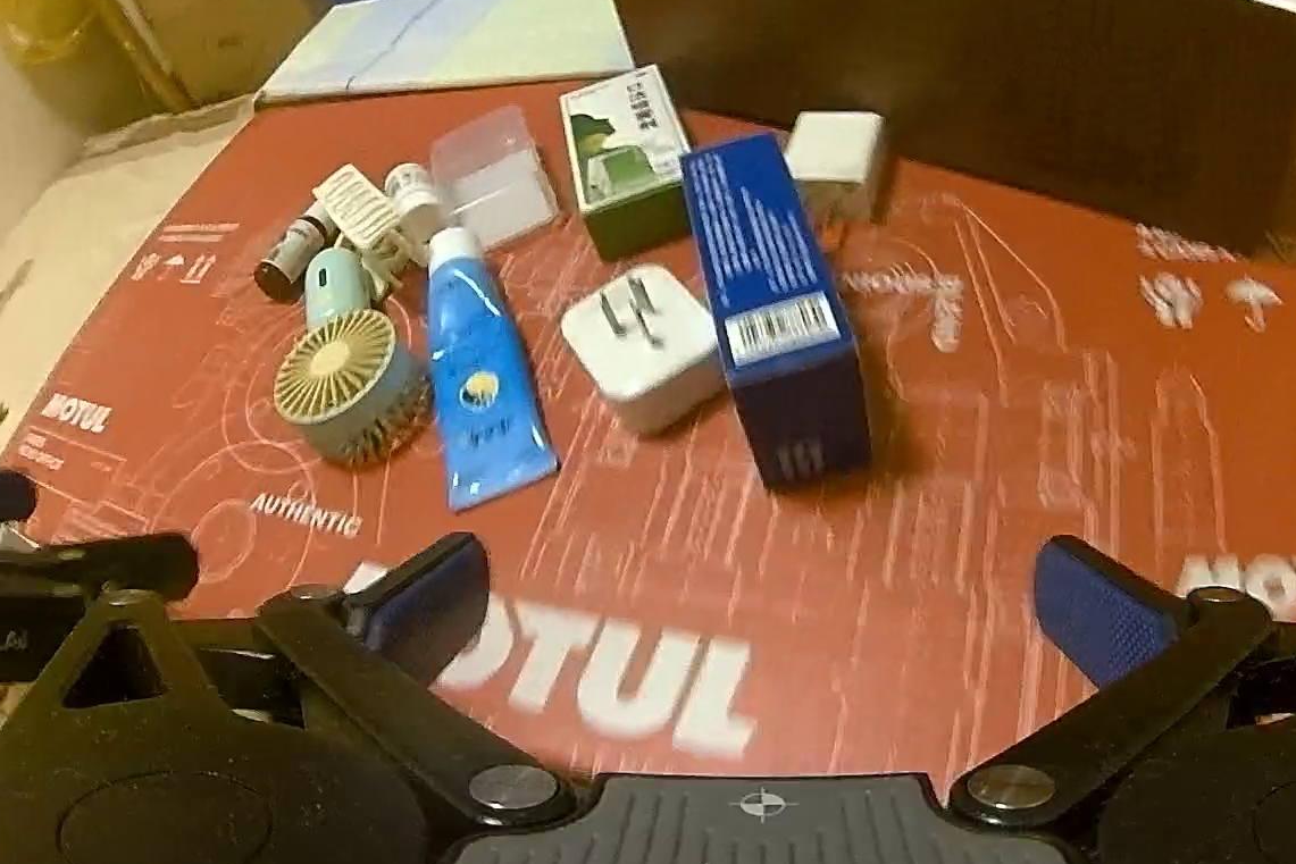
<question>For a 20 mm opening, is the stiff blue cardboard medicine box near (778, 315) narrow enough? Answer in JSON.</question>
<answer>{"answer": false}</answer>
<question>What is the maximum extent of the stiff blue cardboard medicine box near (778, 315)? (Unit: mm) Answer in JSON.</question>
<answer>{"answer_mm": 128}</answer>
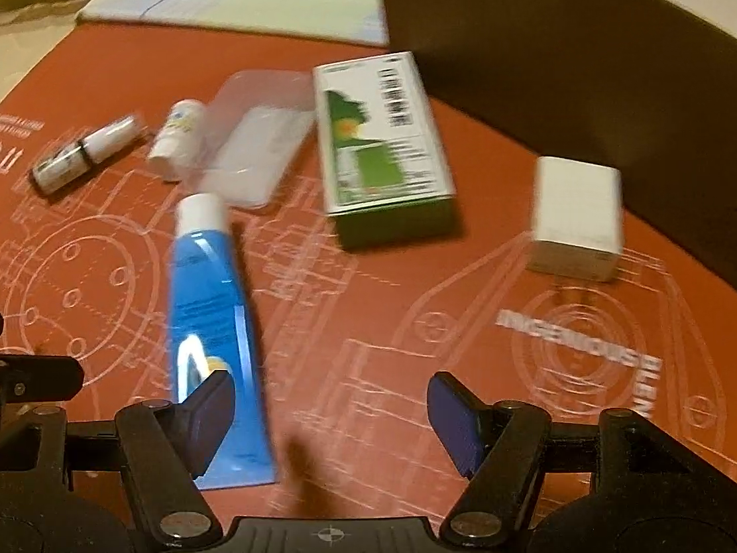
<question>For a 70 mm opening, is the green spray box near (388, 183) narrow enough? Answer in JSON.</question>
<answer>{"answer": true}</answer>
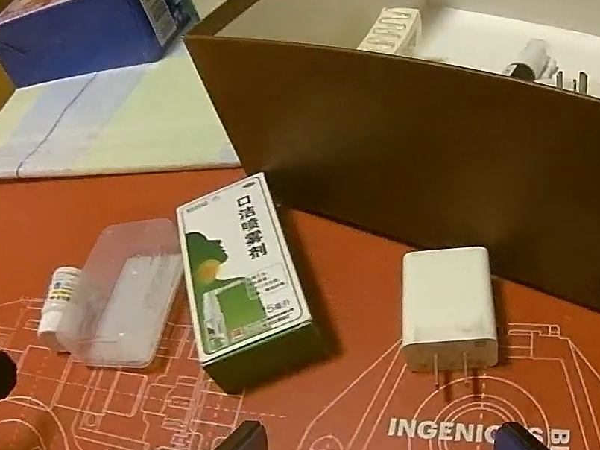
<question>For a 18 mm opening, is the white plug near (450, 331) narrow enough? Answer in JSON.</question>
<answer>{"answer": false}</answer>
